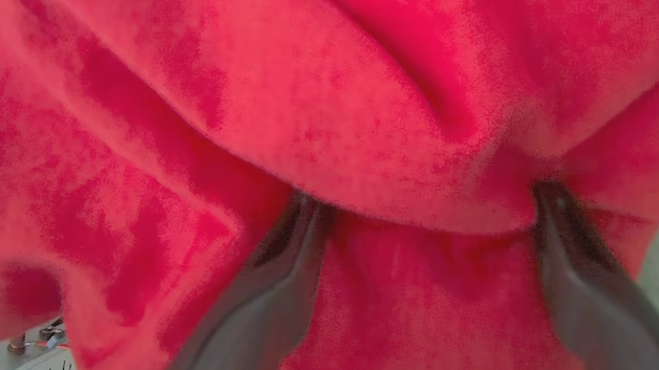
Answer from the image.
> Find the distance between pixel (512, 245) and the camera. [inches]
I'd estimate 3.6 in.
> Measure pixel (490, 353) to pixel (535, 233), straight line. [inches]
They're about 0.9 in apart.
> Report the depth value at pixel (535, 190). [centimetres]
It's roughly 8.7 cm from the lens.
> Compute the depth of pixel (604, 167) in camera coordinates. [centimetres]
That's 8.2 cm.
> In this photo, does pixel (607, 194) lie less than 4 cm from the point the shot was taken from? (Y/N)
N
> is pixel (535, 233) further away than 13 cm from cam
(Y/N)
N
